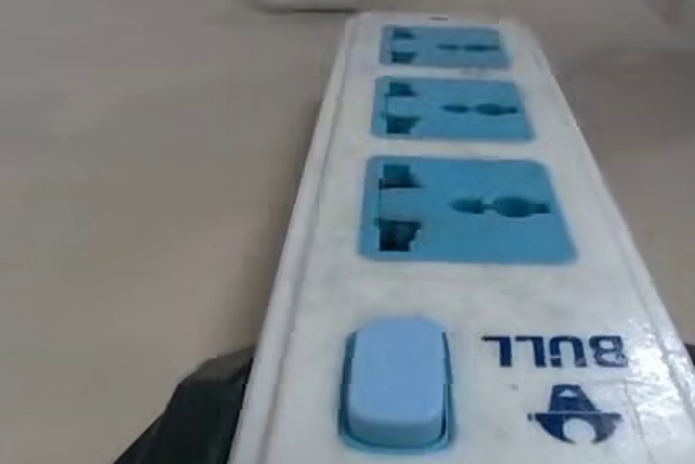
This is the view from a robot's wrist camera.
What width must the gripper clear to close on the blue switch @ (394, 410)? (in metres)
0.01 m.
If I'm looking through this camera, how far away is the blue switch @ (394, 410)? (in metres)
0.07 m.
